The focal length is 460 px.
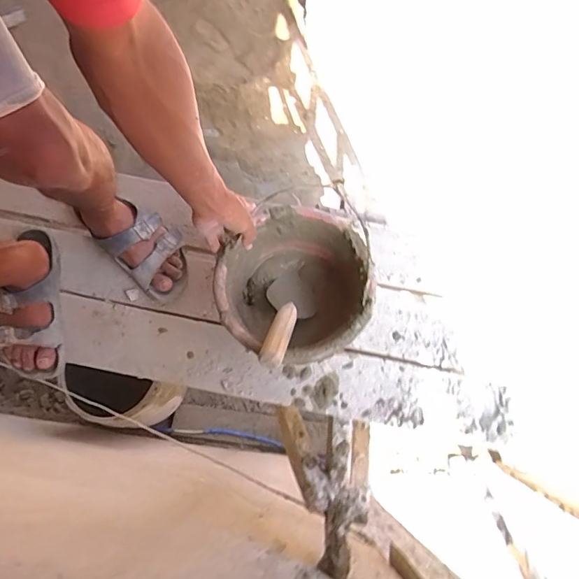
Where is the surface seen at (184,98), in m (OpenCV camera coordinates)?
(-0.101, -0.183, 0.438)

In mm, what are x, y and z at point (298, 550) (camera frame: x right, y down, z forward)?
(19, 513, 896)

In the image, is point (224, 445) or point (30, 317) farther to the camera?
point (224, 445)

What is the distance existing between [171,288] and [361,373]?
0.386m

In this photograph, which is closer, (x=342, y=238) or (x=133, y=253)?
(x=342, y=238)

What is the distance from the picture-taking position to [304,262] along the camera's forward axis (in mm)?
848

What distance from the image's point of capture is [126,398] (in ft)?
6.359

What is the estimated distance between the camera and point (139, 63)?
387mm

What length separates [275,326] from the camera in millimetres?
668

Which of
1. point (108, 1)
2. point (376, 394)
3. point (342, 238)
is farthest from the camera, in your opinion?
point (376, 394)

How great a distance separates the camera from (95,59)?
383 mm

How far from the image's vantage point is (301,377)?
0.833 meters

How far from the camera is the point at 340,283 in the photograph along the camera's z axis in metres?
0.788

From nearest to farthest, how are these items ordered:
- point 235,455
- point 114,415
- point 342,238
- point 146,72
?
1. point 146,72
2. point 342,238
3. point 114,415
4. point 235,455

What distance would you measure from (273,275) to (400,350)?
27.9 centimetres

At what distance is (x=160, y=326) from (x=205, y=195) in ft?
1.142

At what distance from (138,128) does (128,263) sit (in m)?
0.447

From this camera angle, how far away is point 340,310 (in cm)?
79.8

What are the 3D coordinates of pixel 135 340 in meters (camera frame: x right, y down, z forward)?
(-0.278, 0.092, 0.824)

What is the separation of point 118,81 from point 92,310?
53.4cm

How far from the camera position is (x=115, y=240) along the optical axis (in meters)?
0.807

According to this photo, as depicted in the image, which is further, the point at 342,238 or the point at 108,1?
the point at 342,238

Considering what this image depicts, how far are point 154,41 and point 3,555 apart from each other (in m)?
0.721
